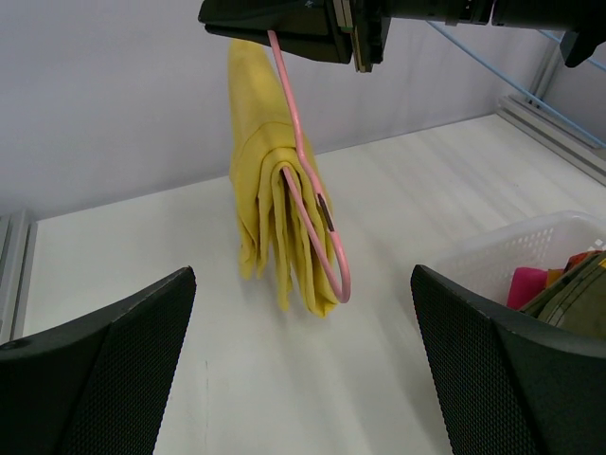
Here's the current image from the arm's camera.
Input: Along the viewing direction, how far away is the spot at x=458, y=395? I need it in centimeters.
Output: roughly 10.4 cm
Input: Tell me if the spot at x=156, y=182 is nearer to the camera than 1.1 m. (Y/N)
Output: Y
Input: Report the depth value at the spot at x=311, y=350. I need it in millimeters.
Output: roughly 488 mm
